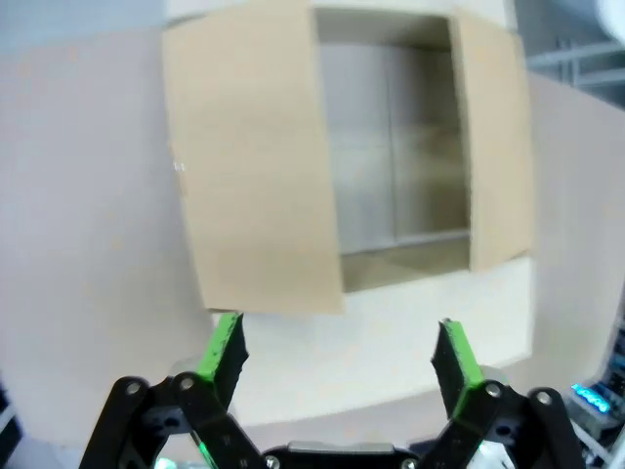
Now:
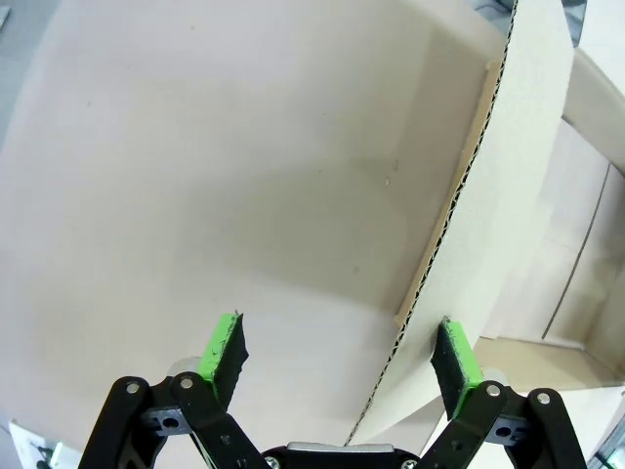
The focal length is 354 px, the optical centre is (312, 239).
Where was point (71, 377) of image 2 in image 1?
[52, 394]
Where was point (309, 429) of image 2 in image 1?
hidden
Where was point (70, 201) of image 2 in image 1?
[6, 283]
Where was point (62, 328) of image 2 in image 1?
[33, 362]
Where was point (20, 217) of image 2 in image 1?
out of view
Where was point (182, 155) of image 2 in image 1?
[41, 231]
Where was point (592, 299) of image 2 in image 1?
[448, 184]
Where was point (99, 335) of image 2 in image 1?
[52, 357]
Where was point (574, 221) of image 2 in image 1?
[363, 124]
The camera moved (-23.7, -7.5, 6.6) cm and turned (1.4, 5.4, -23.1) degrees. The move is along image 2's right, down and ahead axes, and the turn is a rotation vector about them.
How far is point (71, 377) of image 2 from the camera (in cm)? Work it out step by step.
Match in image 1: (52, 394)
Lens distortion: too large to triangulate
Estimated depth ≈ 27.3 cm
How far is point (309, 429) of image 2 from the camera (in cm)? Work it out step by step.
Match in image 1: hidden, so can't triangulate
Estimated depth ≈ 33.3 cm
